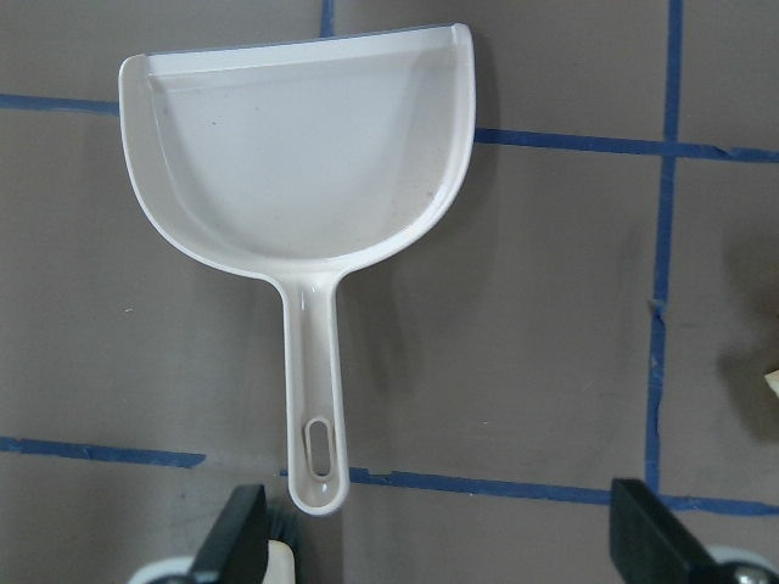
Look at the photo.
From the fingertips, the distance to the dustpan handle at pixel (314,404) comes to 16.8 cm.
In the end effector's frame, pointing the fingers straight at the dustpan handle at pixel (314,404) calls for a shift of 5.7 cm to the left and 2.1 cm down.
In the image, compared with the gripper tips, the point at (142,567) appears lower.
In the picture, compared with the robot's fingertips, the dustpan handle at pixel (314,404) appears higher.
